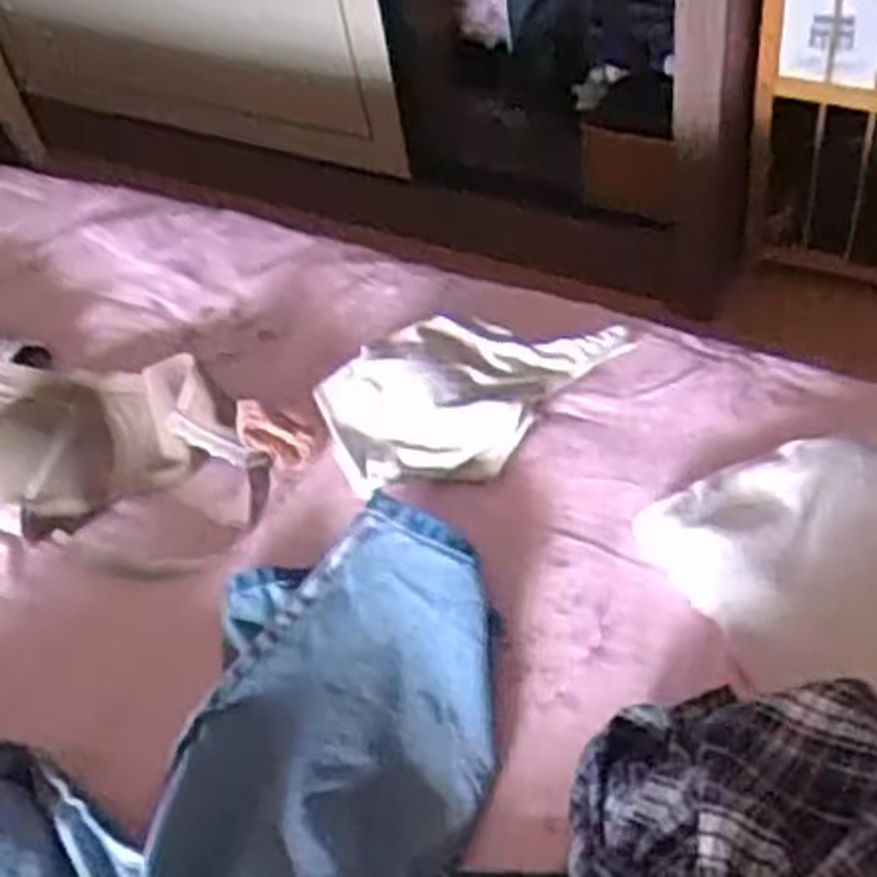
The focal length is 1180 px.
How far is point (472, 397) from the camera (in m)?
0.917
